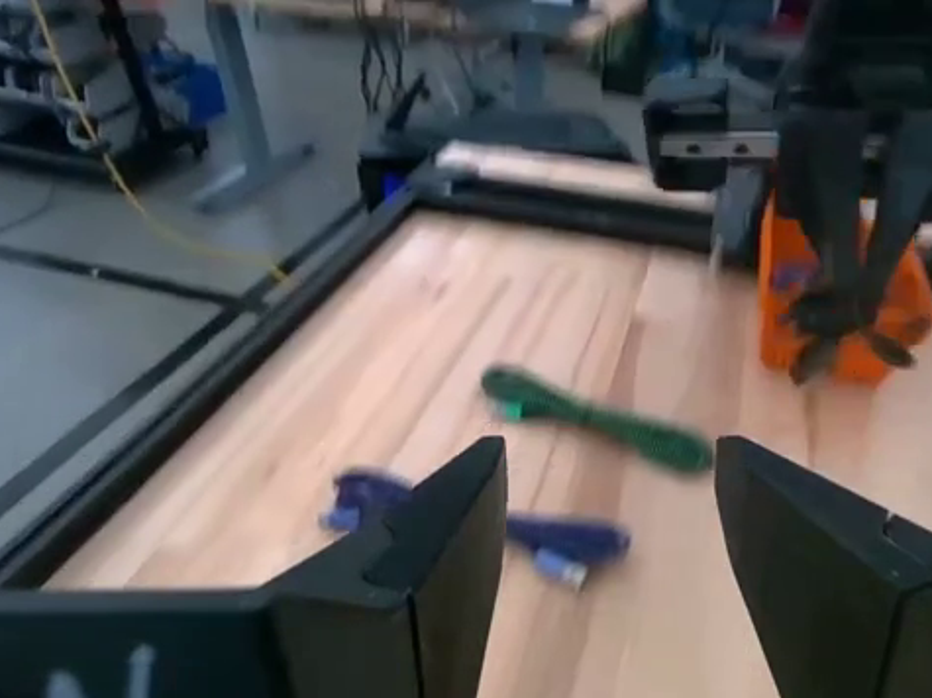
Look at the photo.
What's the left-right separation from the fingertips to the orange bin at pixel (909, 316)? 22.2 centimetres right
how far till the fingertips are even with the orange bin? 31.0 centimetres
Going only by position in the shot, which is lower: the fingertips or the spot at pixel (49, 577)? the spot at pixel (49, 577)
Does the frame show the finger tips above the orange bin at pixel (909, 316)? no
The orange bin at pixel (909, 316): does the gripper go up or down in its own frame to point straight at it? down
